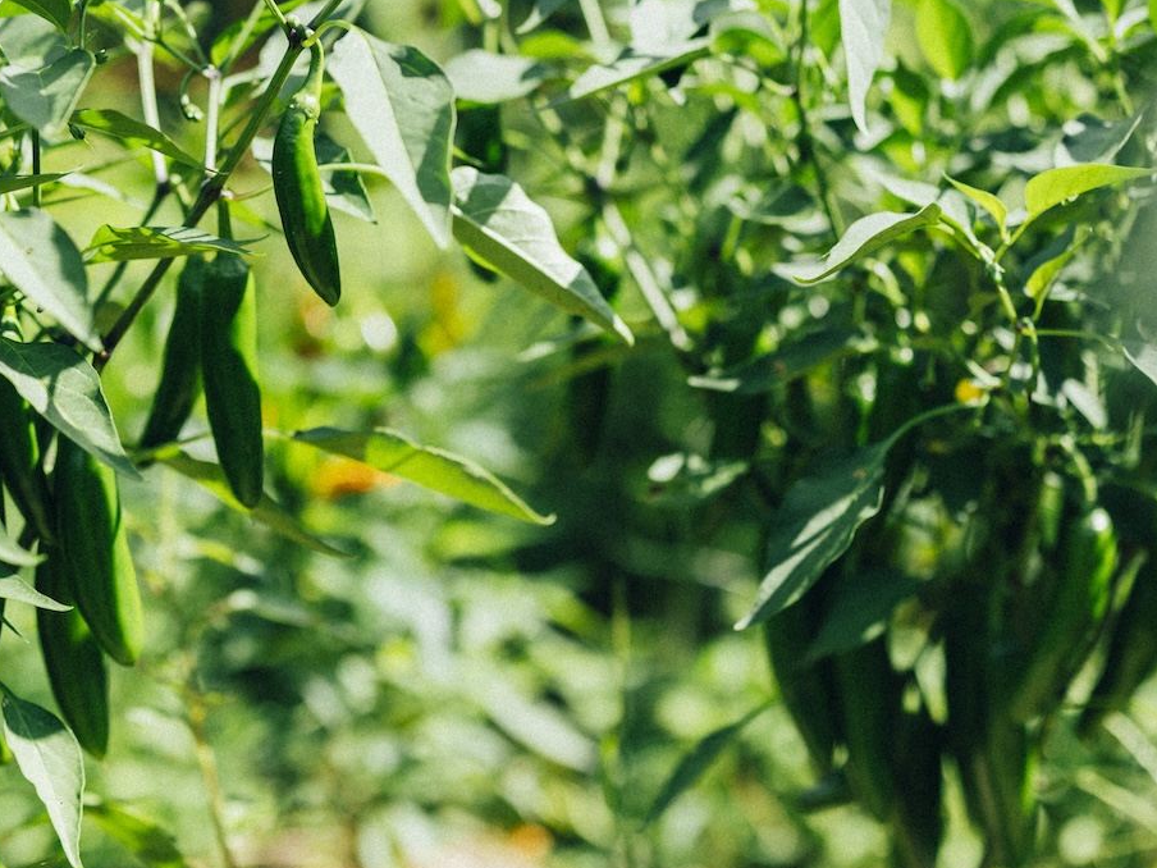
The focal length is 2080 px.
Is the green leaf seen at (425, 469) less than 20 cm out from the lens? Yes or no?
no
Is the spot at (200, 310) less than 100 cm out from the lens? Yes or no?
yes
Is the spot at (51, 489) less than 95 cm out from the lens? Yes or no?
yes
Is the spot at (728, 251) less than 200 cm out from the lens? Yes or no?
yes
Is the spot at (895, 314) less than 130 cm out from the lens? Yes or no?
yes
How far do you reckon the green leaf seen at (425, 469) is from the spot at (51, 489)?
9.5 cm
